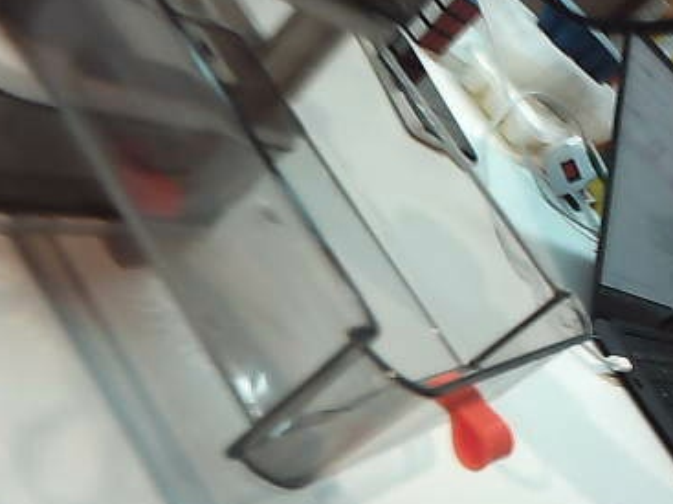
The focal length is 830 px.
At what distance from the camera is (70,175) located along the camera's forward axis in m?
0.258

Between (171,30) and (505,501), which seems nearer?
(171,30)

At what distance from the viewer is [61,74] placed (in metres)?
0.202

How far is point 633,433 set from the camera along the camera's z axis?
49.4cm

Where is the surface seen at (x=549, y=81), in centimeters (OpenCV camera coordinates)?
(19.9, -15.9, 78.6)

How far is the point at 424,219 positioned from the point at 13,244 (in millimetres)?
294

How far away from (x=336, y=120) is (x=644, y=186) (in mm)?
255

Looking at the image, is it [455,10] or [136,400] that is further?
[455,10]

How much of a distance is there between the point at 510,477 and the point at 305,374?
216 millimetres

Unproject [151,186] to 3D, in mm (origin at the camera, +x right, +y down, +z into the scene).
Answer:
(-43, -15, 196)

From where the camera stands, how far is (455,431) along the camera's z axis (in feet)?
0.662

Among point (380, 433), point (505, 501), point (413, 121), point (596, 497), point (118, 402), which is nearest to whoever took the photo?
point (380, 433)

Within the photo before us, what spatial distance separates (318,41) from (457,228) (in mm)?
265

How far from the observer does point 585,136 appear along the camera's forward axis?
85.3 centimetres

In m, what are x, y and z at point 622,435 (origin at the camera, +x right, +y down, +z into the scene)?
(0.170, 0.109, 0.480)

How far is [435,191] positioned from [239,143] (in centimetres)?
37.6

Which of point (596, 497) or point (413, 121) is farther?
point (413, 121)

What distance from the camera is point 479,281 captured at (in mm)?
493

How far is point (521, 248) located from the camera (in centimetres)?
58.5

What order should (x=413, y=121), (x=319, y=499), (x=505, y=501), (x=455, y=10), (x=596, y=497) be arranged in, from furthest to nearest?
(x=455, y=10) → (x=413, y=121) → (x=596, y=497) → (x=505, y=501) → (x=319, y=499)

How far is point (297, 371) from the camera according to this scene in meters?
0.172

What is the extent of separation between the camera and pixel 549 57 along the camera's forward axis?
2.523ft

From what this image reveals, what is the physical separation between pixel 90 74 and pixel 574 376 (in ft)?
1.219
